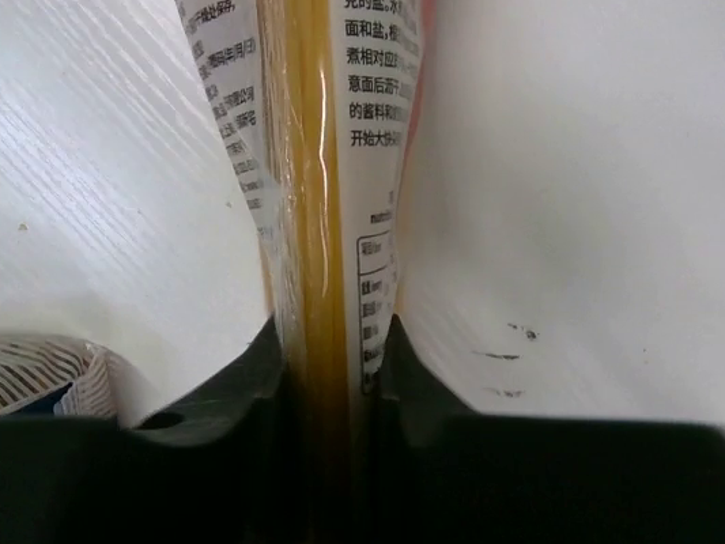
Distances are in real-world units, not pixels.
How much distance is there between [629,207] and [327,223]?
108 millimetres

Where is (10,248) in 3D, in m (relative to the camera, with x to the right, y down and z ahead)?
(-0.111, -0.008, 0.167)

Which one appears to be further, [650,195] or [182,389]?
[182,389]

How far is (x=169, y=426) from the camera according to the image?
0.231 ft

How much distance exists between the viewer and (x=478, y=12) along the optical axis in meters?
0.145

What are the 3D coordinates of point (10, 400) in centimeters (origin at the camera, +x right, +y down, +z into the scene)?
(-9.6, 3.5, 14.5)

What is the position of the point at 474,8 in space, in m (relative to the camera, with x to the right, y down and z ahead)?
(0.031, -0.073, 0.145)

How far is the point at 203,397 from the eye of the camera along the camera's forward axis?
86mm

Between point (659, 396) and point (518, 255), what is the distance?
7.3 centimetres

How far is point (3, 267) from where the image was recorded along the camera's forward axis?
0.169 m

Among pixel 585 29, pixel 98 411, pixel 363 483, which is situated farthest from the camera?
pixel 98 411

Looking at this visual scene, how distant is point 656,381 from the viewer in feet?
0.597

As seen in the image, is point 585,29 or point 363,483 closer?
point 363,483

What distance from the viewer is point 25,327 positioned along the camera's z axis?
0.575 ft

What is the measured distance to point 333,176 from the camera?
101 millimetres

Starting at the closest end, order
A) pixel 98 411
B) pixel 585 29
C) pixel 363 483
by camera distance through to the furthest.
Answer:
pixel 363 483 → pixel 585 29 → pixel 98 411

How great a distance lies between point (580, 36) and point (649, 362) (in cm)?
10.8

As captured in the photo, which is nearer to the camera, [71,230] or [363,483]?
[363,483]

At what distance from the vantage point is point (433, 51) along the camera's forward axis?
14.8 centimetres

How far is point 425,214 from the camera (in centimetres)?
16.4

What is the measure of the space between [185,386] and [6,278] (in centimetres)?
6.7

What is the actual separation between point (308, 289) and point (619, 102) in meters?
0.112
